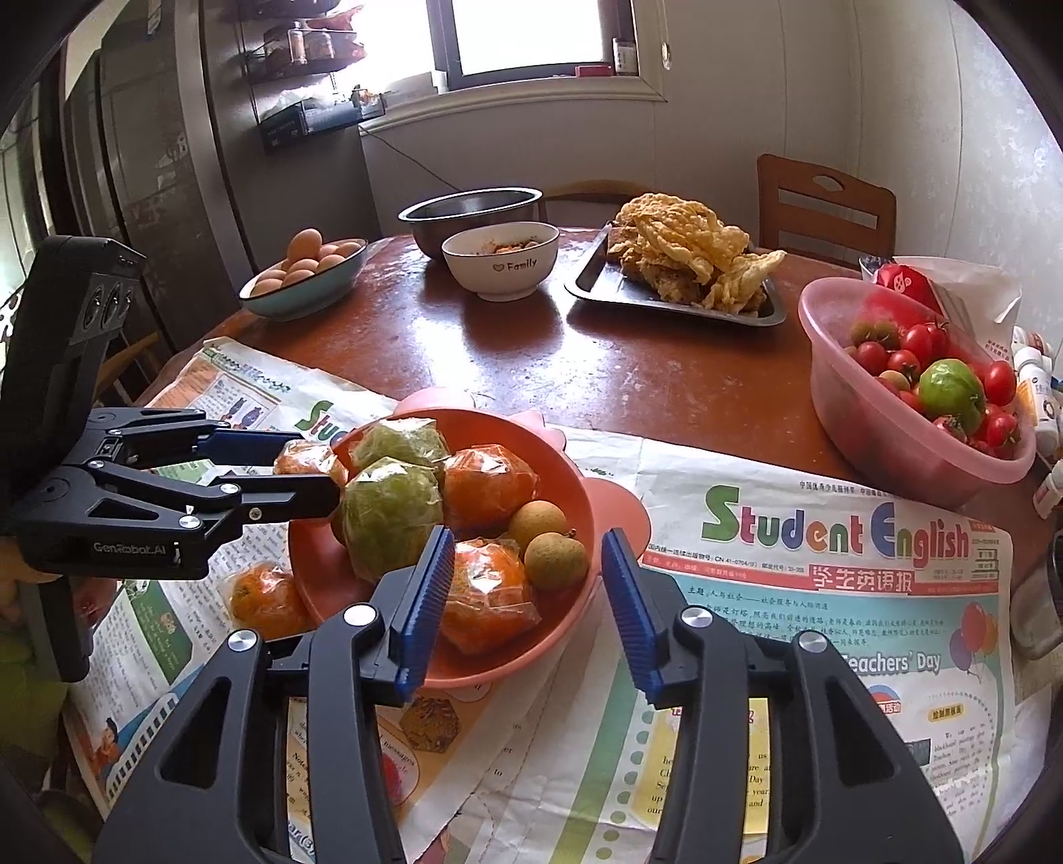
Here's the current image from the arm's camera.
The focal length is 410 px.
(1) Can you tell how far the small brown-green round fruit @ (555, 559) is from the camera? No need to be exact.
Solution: Its depth is about 14 centimeters.
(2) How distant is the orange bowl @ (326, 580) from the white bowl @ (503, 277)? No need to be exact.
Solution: 28 centimeters or so.
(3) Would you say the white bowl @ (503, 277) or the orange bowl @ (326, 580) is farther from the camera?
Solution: Looks like the white bowl.
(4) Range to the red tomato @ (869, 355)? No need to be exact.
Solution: About 21 centimeters.
